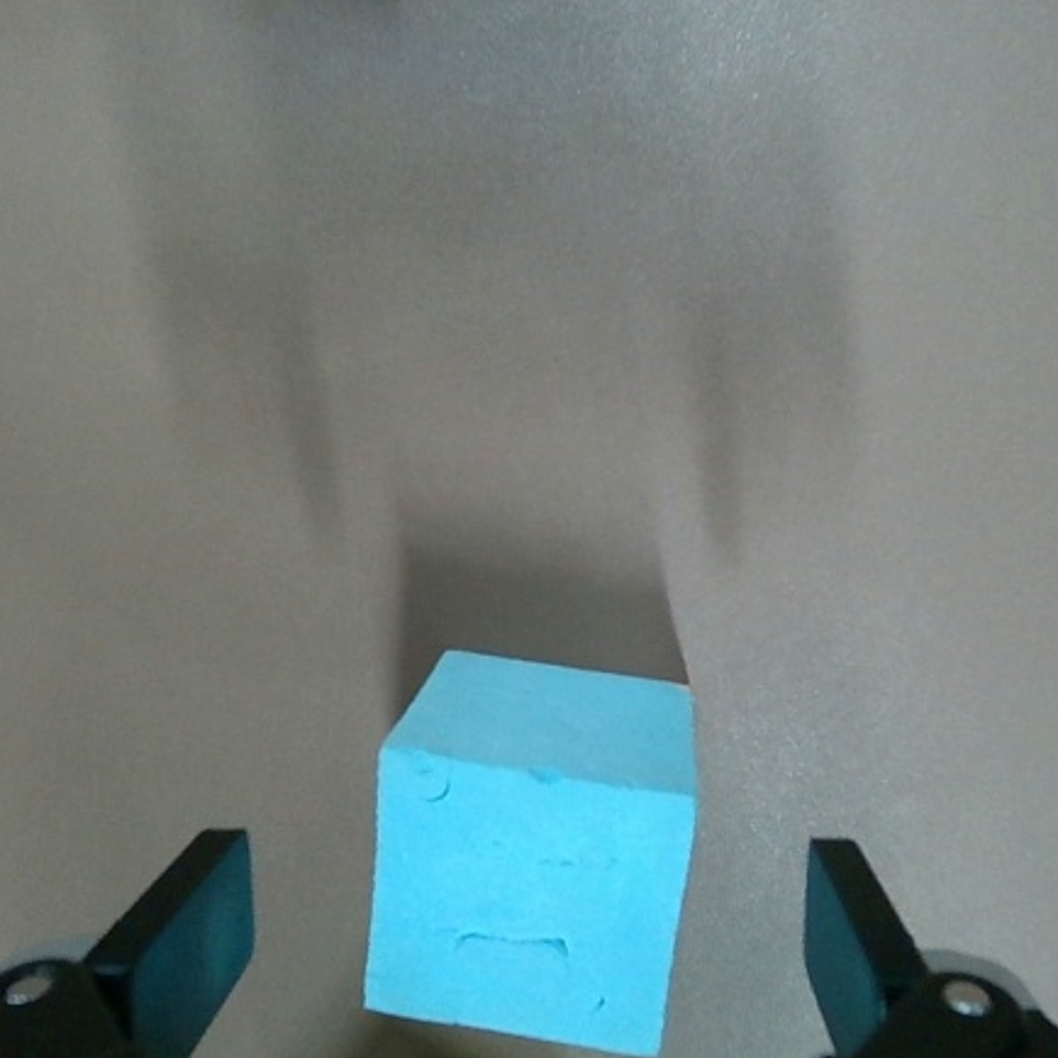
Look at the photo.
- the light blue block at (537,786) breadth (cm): 6.0
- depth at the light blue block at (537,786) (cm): 17.9
